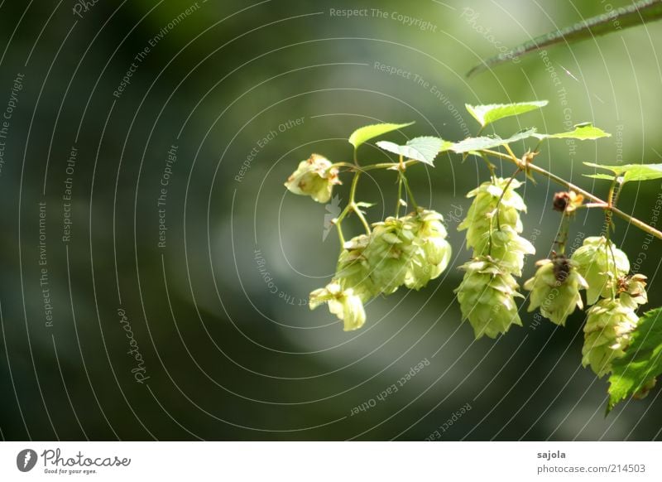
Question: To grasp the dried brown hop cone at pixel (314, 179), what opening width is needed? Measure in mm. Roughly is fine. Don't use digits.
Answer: twenty millimetres

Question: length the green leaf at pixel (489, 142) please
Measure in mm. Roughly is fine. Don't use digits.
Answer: thirty-two millimetres

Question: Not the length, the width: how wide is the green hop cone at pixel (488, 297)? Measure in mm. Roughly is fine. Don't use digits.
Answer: twenty-three millimetres

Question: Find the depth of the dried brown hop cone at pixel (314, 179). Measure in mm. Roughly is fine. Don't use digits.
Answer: four hundred forty-five millimetres

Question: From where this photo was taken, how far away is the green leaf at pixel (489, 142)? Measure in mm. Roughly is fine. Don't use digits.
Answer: four hundred one millimetres

